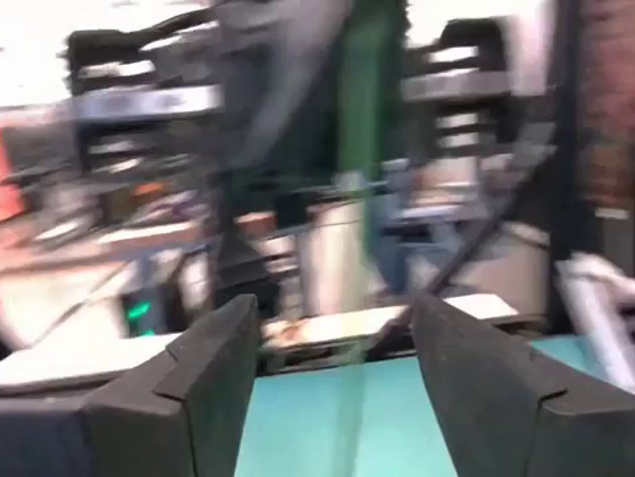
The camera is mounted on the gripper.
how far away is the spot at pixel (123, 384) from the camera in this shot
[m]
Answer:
approx. 0.060 m
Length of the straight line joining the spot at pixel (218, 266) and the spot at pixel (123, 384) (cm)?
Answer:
approx. 38.8 cm
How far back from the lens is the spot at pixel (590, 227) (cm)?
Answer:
approx. 46.2 cm
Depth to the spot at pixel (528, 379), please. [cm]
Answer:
approx. 6.6 cm
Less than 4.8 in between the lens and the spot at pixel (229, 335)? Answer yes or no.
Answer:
yes
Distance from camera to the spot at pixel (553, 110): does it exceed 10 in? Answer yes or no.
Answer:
yes
